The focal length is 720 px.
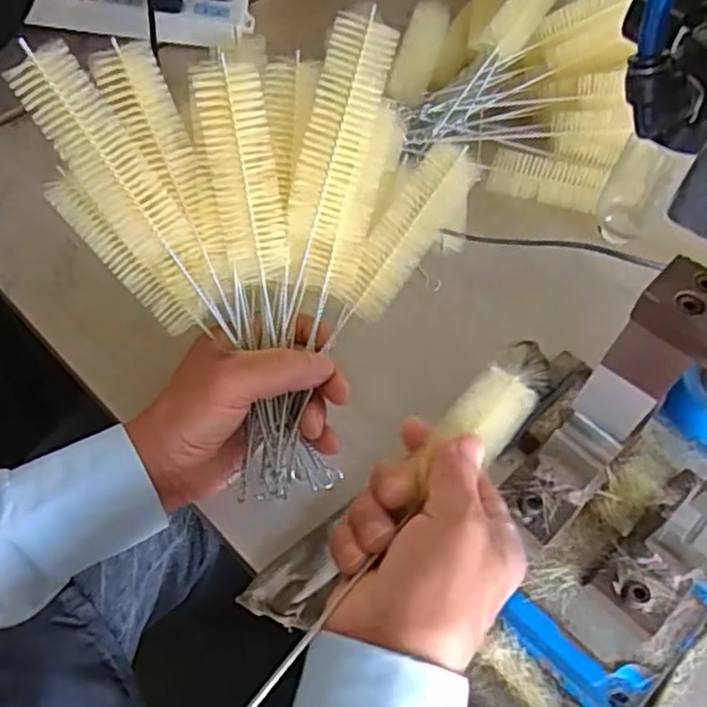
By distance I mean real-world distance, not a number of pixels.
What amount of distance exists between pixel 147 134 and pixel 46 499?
20.3cm

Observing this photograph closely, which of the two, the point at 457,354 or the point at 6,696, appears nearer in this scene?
the point at 6,696

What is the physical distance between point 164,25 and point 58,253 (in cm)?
26.7

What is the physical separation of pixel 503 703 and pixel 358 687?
0.140 metres

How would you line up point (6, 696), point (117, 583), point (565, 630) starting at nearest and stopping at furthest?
point (565, 630), point (6, 696), point (117, 583)

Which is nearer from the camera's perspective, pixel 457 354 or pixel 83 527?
pixel 83 527

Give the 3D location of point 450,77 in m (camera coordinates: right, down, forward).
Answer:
(0.083, -0.247, 0.669)

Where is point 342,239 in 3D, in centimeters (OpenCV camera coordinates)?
(-0.9, -6.6, 42.3)

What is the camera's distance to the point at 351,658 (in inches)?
11.34

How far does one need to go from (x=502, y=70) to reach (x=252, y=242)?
13.90 inches

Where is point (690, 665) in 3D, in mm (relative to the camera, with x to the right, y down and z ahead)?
(187, 176, 416)

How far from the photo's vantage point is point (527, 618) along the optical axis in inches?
15.43

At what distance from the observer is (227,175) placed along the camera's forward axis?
39.6 centimetres

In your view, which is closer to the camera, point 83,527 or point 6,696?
point 83,527

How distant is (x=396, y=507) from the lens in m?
0.345

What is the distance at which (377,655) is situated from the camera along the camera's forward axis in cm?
28.2

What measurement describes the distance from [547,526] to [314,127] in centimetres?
25.1

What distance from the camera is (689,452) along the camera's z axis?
1.486ft

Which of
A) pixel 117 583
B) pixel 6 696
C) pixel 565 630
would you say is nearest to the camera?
pixel 565 630

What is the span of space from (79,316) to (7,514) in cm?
18.7

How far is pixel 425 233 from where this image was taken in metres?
0.445

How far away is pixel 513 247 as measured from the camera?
56.2 centimetres

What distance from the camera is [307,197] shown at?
1.327ft
